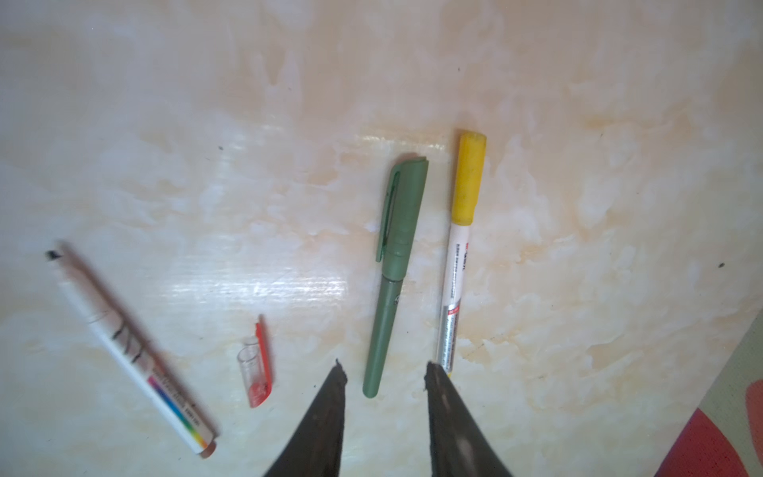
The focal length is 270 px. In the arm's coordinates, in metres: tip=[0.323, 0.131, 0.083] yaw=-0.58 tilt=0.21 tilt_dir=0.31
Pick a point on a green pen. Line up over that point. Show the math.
Green pen: at (386, 314)
Where the gripper would land: (368, 289)
Gap right in the picture ~ 0.009 m
Gap up in the picture ~ -0.011 m
Picture right, in the arm's axes = (cos(yaw), sin(yaw)) = (cos(-0.58), sin(-0.58)) = (0.836, -0.548)
Picture up, in the arm's axes = (-sin(yaw), cos(yaw)) = (0.548, 0.836)
Move = gap right * picture right + gap up * picture up = 0.009 * (0.836, -0.548) + (-0.011) * (0.548, 0.836) = (0.001, -0.014) m
Goal = tip + move = (0.323, 0.131) + (0.001, -0.014) = (0.324, 0.117) m
Length of the move = sqrt(0.001**2 + (-0.014)**2) = 0.014 m
Lined up before moving (within 0.02 m)? 0.014 < 0.02, so yes
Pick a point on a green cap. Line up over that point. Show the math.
Green cap: at (406, 198)
Where the gripper would land: (368, 289)
Gap right in the picture ~ 0.017 m
Gap up in the picture ~ 0.051 m
Picture right, in the arm's axes = (cos(yaw), sin(yaw)) = (cos(-0.58), sin(-0.58)) = (0.836, -0.548)
Picture up, in the arm's axes = (-sin(yaw), cos(yaw)) = (0.548, 0.836)
Move = gap right * picture right + gap up * picture up = 0.017 * (0.836, -0.548) + 0.051 * (0.548, 0.836) = (0.042, 0.033) m
Goal = tip + move = (0.323, 0.131) + (0.042, 0.033) = (0.365, 0.164) m
Length of the move = sqrt(0.042**2 + 0.033**2) = 0.053 m
Lined up before moving (within 0.02 m)? 0.053 >= 0.02, so no
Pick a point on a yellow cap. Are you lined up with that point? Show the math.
Yellow cap: at (468, 177)
Where the gripper would land: (368, 289)
Gap right in the picture ~ 0.048 m
Gap up in the picture ~ 0.059 m
Picture right, in the arm's axes = (cos(yaw), sin(yaw)) = (cos(-0.58), sin(-0.58)) = (0.836, -0.548)
Picture up, in the arm's axes = (-sin(yaw), cos(yaw)) = (0.548, 0.836)
Move = gap right * picture right + gap up * picture up = 0.048 * (0.836, -0.548) + 0.059 * (0.548, 0.836) = (0.072, 0.023) m
Goal = tip + move = (0.323, 0.131) + (0.072, 0.023) = (0.395, 0.154) m
Length of the move = sqrt(0.072**2 + 0.023**2) = 0.076 m
Lined up (within 0.02 m)? 0.076 >= 0.02, so no
